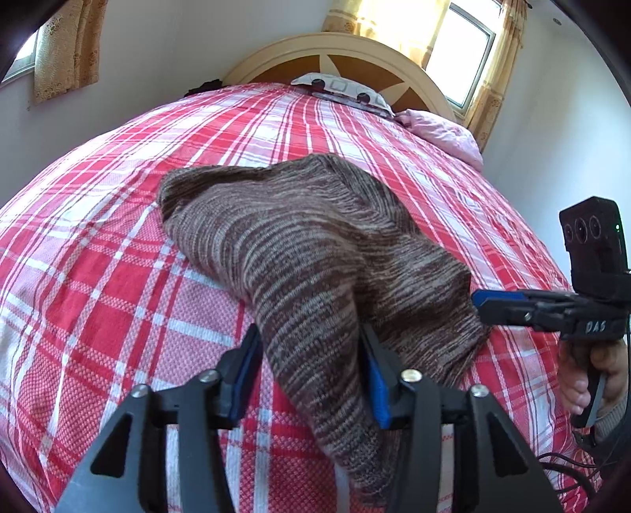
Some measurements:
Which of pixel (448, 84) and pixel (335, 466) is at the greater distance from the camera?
pixel (448, 84)

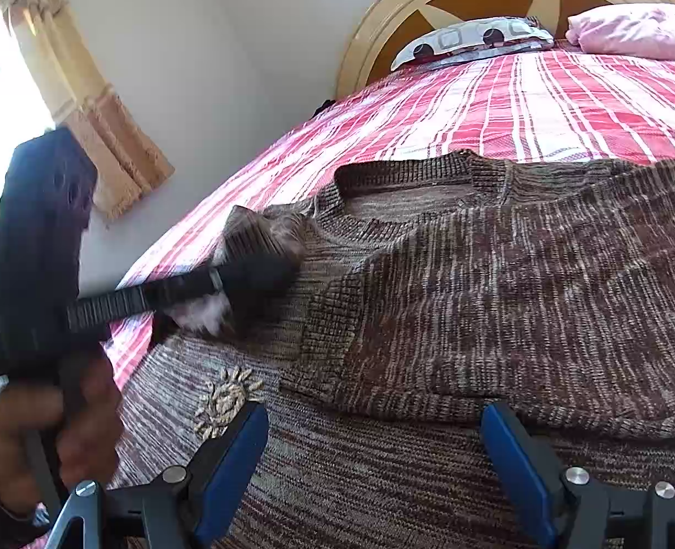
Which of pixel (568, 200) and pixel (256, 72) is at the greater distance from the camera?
pixel (256, 72)

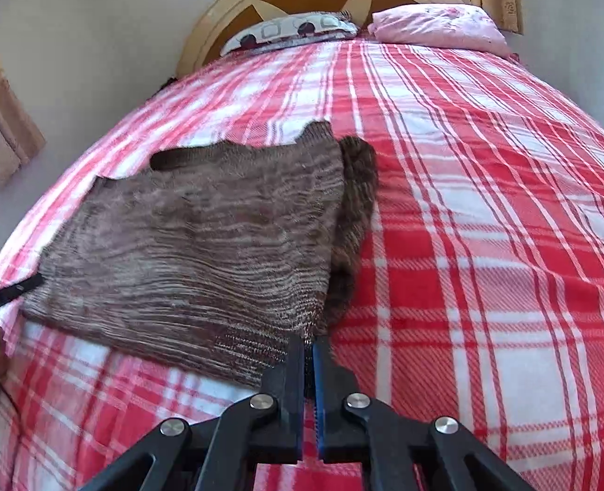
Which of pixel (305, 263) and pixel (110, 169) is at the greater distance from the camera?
pixel (110, 169)

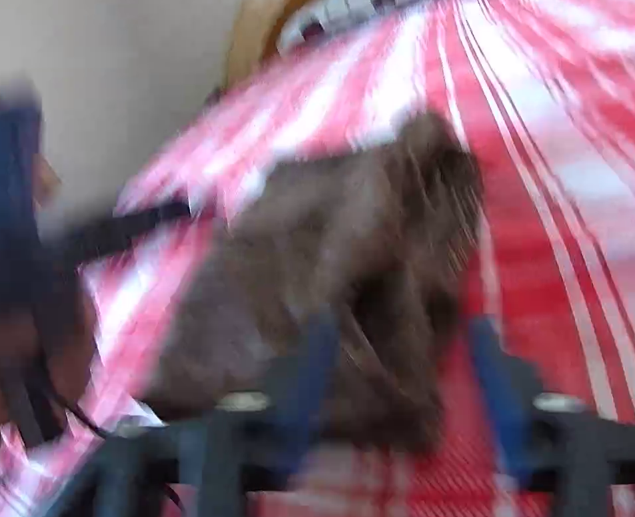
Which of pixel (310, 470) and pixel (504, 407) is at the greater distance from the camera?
pixel (310, 470)

